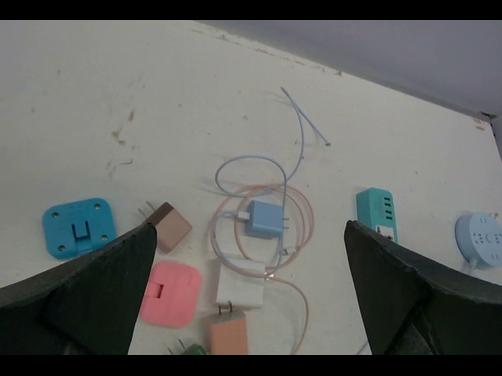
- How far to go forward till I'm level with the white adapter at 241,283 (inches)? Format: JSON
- {"value_in": 2.8}
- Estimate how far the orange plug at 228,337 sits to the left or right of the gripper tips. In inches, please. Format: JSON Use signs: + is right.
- {"right_in": -1.4}
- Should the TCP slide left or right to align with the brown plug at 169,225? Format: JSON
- {"value": "left"}
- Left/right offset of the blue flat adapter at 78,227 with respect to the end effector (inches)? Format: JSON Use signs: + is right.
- {"right_in": -7.5}
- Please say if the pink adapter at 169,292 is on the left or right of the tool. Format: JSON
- {"value": "left"}
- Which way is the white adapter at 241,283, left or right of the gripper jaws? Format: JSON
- {"value": "left"}
